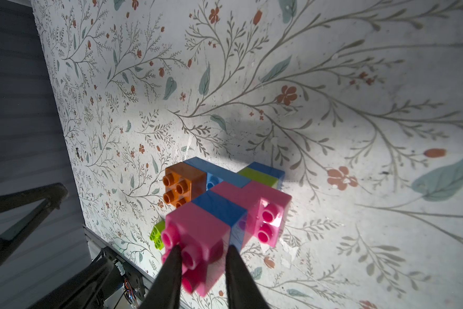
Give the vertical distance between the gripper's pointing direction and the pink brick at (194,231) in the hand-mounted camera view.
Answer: Up by 1.5 cm.
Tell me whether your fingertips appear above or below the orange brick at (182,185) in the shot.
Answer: Below.
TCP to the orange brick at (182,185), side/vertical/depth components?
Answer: Left by 2.0 cm, up by 0.5 cm and forward by 5.2 cm.
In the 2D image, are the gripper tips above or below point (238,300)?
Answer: Above.
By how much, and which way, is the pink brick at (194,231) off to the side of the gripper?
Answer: Left by 0.7 cm.
